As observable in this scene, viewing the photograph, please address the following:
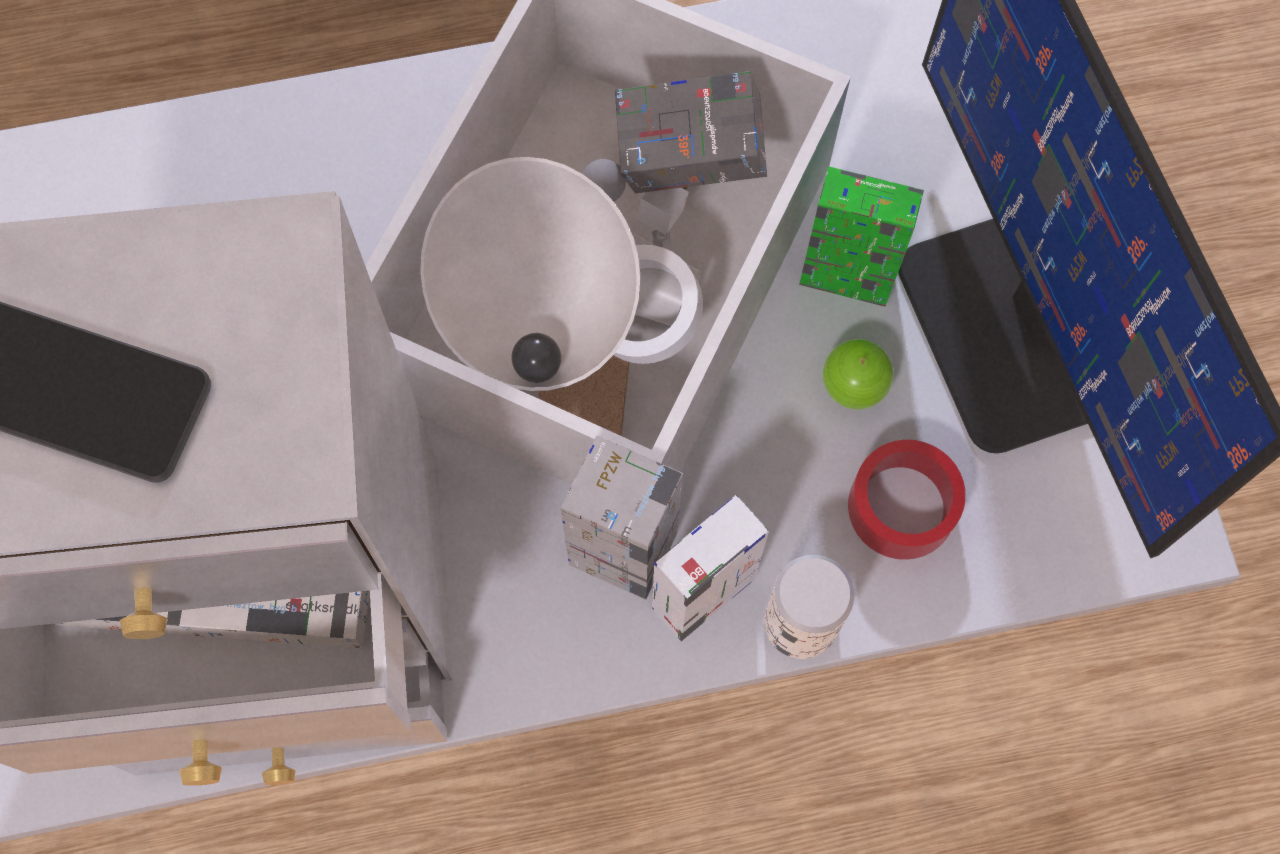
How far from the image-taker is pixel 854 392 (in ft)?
4.938

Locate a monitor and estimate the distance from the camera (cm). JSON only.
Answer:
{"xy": [1081, 276], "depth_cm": 137.8}

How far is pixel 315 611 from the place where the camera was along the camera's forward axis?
1174mm

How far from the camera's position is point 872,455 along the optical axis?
1487 mm

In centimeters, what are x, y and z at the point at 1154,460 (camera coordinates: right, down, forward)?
(41.8, 2.7, 135.5)

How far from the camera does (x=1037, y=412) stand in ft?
5.057

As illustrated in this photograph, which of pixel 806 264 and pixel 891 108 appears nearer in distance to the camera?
pixel 806 264

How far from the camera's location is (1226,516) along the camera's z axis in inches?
90.30

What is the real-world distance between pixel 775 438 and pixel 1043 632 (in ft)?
2.806

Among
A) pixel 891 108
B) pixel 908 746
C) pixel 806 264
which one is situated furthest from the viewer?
pixel 908 746

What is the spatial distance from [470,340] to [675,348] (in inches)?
7.08

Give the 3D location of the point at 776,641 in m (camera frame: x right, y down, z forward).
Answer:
(0.119, 0.187, 1.453)

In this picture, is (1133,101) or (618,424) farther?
(1133,101)

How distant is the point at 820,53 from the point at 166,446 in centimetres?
92.5

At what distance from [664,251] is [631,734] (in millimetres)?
909

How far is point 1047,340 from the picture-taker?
155.0cm

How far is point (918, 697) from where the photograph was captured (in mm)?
2212

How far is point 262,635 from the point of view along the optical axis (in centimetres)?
118.2

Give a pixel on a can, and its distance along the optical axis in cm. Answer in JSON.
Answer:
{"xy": [808, 606], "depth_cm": 136.8}
